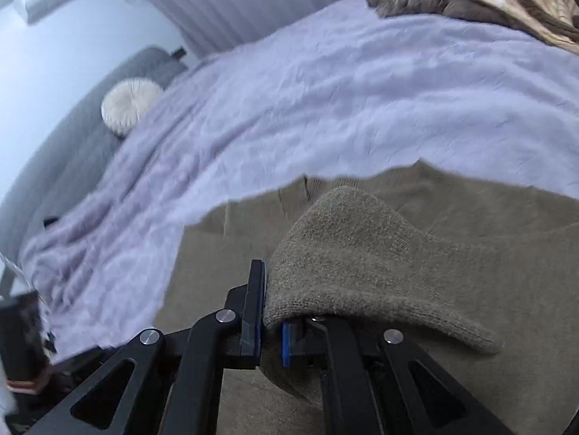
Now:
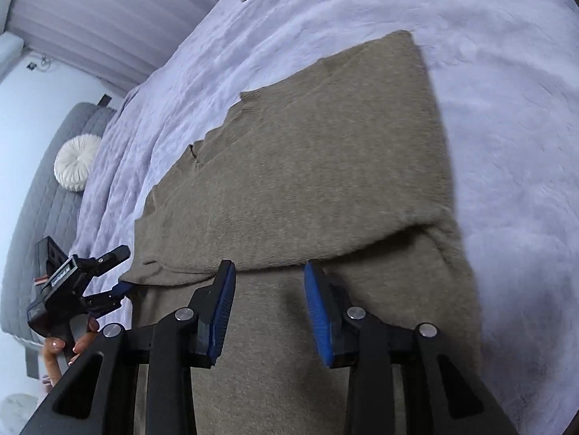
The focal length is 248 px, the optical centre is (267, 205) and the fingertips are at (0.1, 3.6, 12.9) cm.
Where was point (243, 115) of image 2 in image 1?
[418, 194]
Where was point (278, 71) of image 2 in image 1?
[466, 157]
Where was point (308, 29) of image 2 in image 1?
[512, 124]
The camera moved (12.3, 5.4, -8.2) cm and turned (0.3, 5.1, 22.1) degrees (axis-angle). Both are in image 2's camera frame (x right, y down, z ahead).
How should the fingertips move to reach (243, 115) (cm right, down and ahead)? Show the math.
In image 1: (418, 194)
Lens distortion: too large to triangulate
Depth ≈ 27.2 cm
Right of the camera ≈ -2.8 cm
Down from the camera ≈ -10.5 cm
From the fingertips = (right, down, depth) − fingertips = (-2.8, -10.5, 27.2) − (0.1, 3.6, 12.9) = (-2.9, -14.1, 14.3) cm
Between the fingers? no
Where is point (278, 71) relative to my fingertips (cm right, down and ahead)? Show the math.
In image 1: (466, 157)
Lens distortion: too large to triangulate
Depth ≈ 25.6 cm
Right of the camera ≈ 1.2 cm
Down from the camera ≈ -15.5 cm
From the fingertips = (right, down, depth) − fingertips = (1.2, -15.5, 25.6) − (0.1, 3.6, 12.9) = (1.1, -19.1, 12.7) cm
Between the fingers? no
